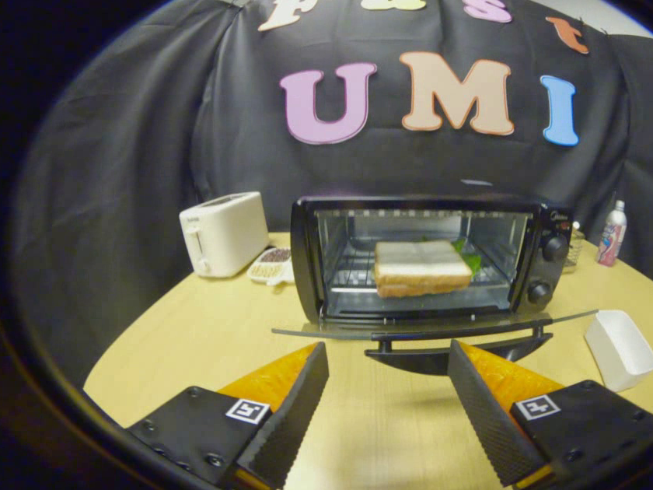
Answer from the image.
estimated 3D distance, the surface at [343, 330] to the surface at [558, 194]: 33.1 inches.
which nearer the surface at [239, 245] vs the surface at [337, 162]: The surface at [239, 245].
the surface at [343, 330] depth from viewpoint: 12.5 inches.
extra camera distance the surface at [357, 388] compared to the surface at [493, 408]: 6.8 inches.
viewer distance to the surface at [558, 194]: 22.3 inches.
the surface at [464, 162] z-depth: 24.5 inches.
